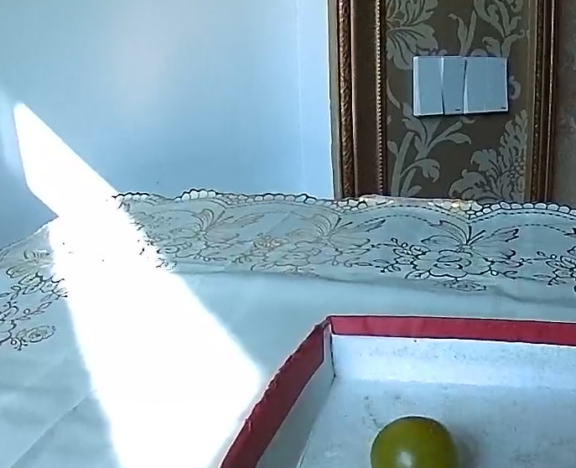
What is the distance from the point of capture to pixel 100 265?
1.715 feet

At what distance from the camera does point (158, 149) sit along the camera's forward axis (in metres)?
0.847

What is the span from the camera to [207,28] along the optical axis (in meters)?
0.815

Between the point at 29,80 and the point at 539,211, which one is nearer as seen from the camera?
the point at 539,211

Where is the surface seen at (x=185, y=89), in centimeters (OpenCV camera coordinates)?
(-14.2, -19.7, 83.2)

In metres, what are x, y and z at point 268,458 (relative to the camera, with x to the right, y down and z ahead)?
(-0.009, 0.088, 0.238)

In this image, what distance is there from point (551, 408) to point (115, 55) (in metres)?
0.712

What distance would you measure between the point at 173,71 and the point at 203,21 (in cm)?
7.7

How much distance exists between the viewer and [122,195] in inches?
29.23

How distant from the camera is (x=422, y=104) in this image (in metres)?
0.898

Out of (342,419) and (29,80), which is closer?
(342,419)

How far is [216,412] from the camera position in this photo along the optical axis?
0.983 feet

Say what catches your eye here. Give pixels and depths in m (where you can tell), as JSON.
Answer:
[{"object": "green round fruit", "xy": [412, 461], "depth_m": 0.214}, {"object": "lace tablecloth", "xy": [8, 398]}]

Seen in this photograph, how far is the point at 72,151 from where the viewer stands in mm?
811

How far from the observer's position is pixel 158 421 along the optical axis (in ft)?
0.973

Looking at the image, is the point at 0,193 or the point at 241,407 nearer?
the point at 241,407

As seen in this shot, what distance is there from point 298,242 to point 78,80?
17.41 inches

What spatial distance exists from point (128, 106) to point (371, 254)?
47.4cm
